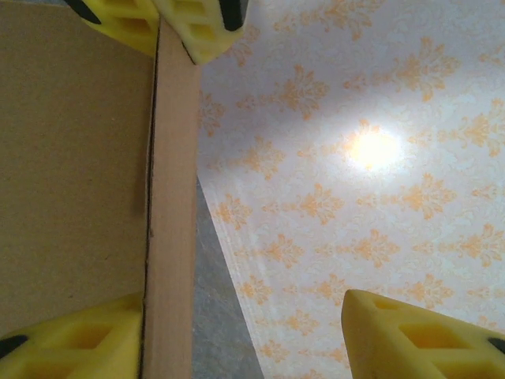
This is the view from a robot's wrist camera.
To be in line with the plain brown cardboard paper box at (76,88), the fingertips should slide 3.6 inches left.
From the wrist cam's viewpoint, getting the tool on the plain brown cardboard paper box means going up.
In the gripper's forward direction, the gap from the tips to the plain brown cardboard paper box measures 3.7 inches.
